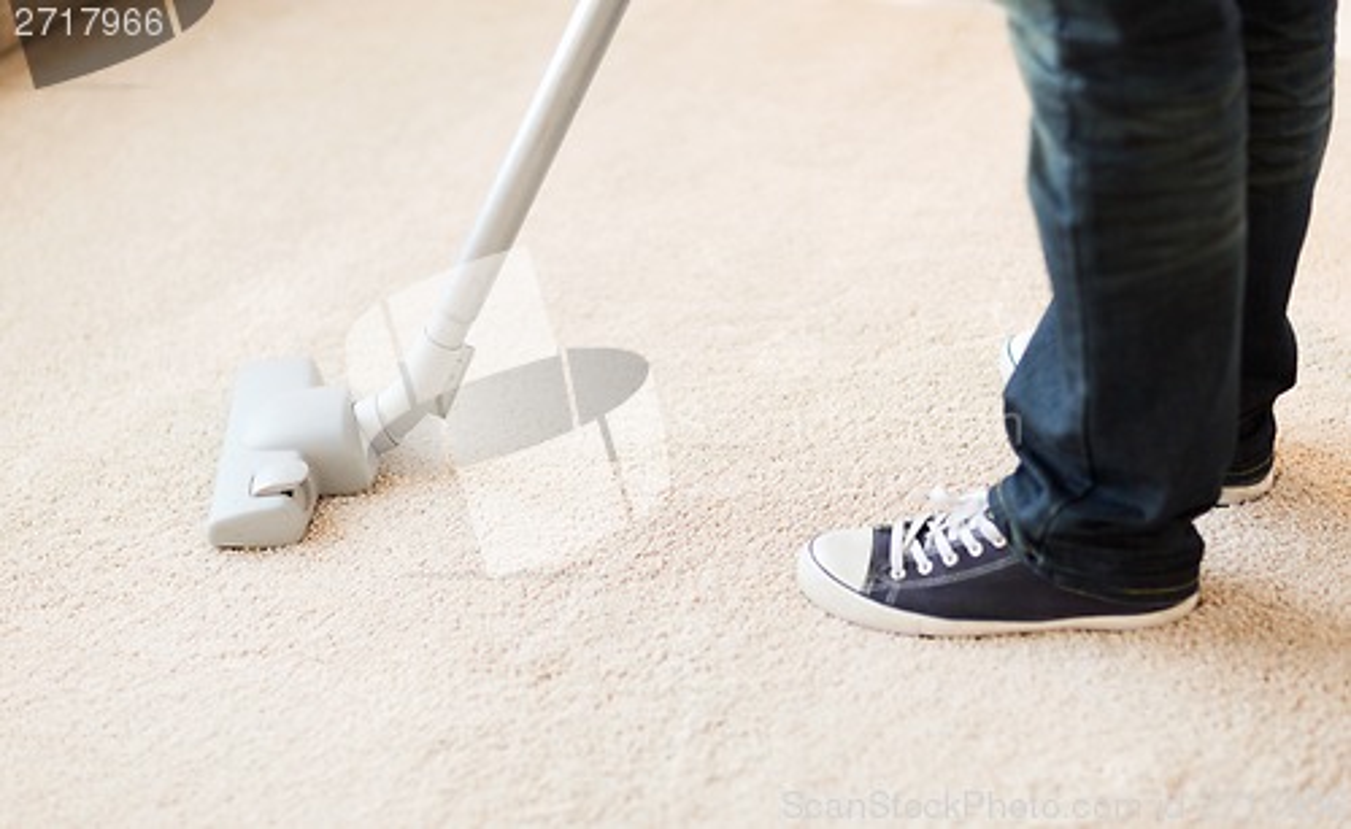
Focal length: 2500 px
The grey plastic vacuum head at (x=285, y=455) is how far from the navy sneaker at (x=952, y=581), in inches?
21.0 in

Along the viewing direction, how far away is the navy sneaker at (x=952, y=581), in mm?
1760 mm

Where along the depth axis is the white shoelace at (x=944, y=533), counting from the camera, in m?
1.788 m

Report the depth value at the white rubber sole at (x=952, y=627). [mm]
1763 mm

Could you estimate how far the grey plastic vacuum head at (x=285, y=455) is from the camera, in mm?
1929 mm

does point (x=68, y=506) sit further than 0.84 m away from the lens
yep

